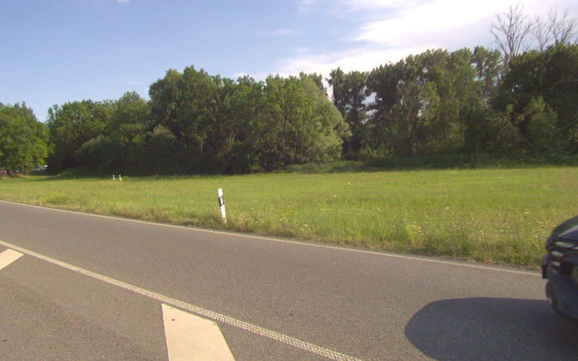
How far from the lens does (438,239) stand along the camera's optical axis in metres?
7.19

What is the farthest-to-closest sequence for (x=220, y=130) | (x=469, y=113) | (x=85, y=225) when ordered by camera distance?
(x=220, y=130) > (x=469, y=113) > (x=85, y=225)

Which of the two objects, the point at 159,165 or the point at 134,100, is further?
the point at 134,100

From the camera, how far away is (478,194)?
15321 millimetres

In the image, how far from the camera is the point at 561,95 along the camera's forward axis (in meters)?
42.2

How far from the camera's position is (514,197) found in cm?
1364

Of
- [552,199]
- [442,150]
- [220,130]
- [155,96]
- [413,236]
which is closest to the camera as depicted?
[413,236]

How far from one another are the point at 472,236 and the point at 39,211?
51.6 ft

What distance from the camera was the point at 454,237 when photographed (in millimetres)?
7679

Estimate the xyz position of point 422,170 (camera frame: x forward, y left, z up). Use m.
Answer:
(41.77, -13.78, 1.08)

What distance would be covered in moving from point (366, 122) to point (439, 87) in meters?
10.2

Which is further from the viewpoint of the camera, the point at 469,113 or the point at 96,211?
the point at 469,113

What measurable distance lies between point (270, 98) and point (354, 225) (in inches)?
1856

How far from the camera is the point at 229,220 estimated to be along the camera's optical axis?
1006cm

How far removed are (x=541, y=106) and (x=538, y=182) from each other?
23868 mm

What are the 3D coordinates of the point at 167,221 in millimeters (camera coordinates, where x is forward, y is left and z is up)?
(11214, 3577, -1178)

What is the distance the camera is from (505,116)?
134 feet

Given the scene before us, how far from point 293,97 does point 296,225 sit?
43.3 metres

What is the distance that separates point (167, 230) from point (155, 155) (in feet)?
198

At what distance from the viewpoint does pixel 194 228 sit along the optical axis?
33.1 ft

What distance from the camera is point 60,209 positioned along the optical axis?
52.5ft

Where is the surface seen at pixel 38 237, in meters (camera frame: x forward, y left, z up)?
(8.82, 5.94, -1.32)
